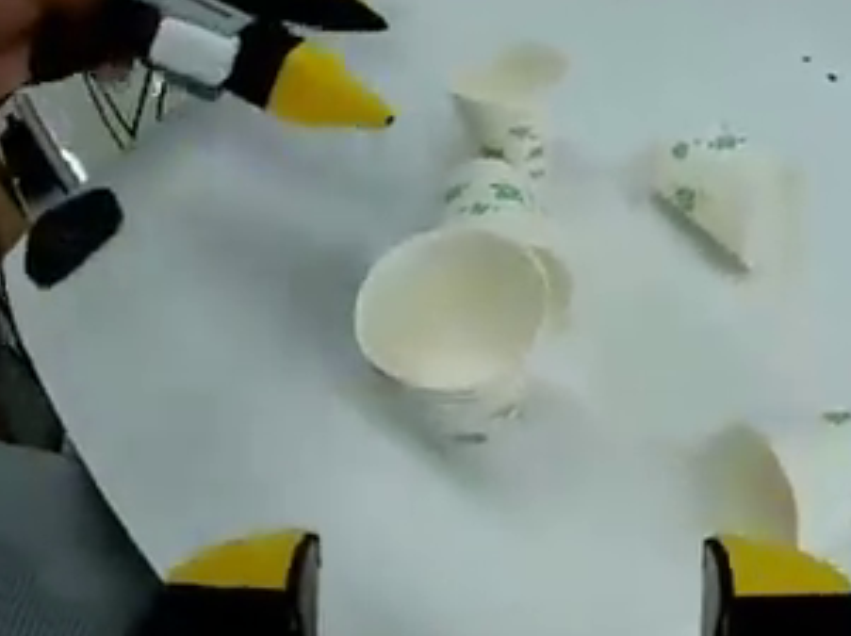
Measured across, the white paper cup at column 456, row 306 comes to 70 mm.
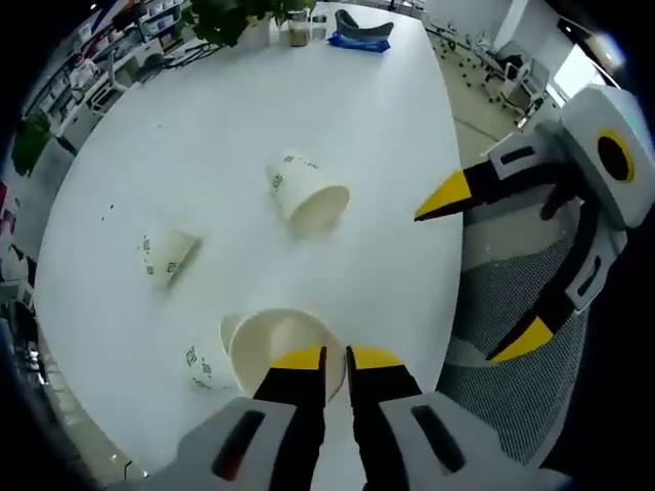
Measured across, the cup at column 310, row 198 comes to 58 mm.
